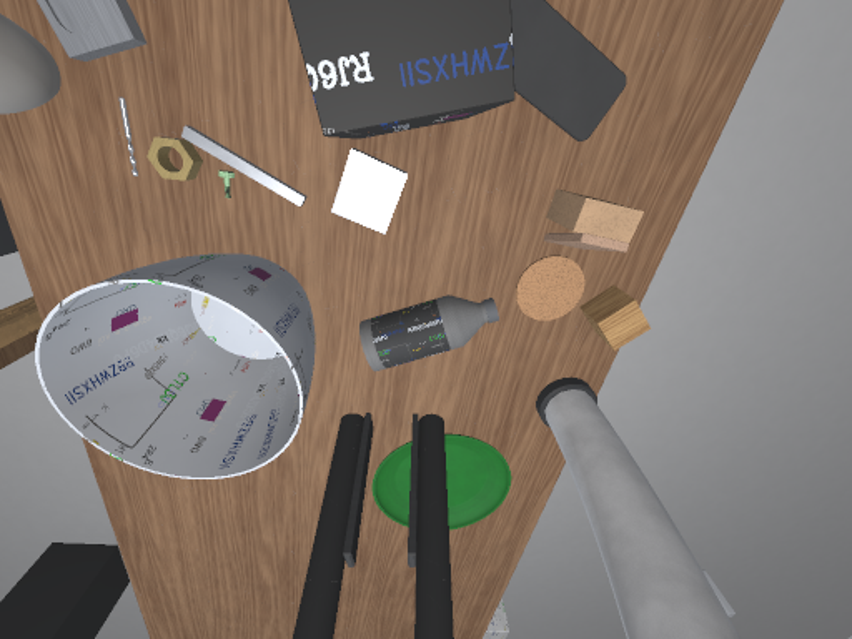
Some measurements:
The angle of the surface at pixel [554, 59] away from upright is 90 degrees.
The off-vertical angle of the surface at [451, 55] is 90 degrees.
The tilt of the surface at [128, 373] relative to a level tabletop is 82 degrees.
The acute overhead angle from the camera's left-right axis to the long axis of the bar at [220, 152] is 33 degrees.
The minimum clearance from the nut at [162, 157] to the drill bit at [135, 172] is 2 cm.
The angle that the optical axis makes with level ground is 63 degrees.
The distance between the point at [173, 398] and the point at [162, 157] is 26 cm.
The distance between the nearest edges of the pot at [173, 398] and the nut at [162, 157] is 8 cm.
